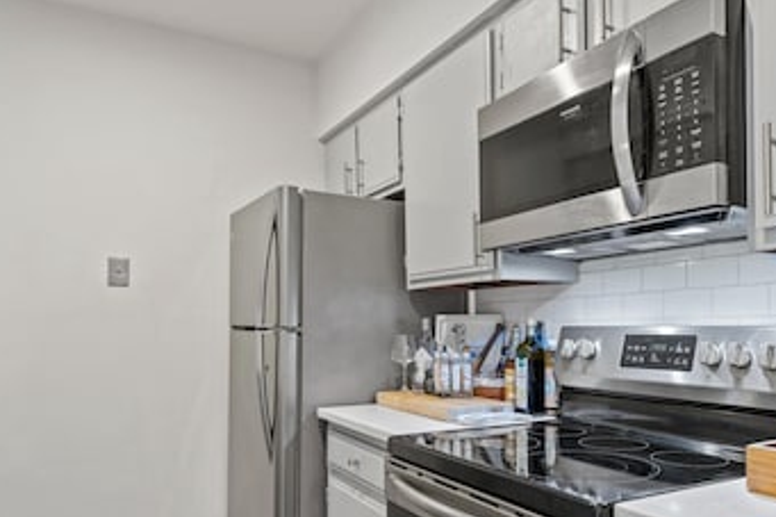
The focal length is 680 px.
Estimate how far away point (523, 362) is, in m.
2.162
